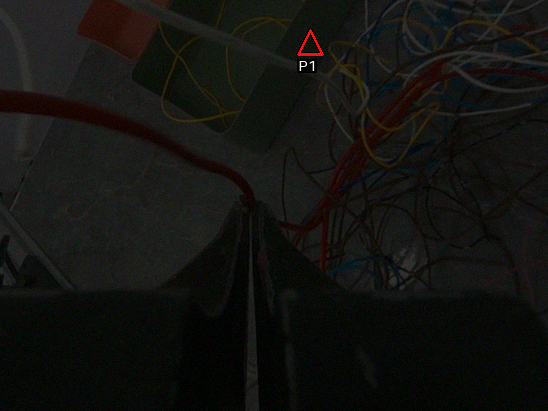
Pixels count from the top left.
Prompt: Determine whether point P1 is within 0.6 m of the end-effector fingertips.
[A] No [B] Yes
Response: B

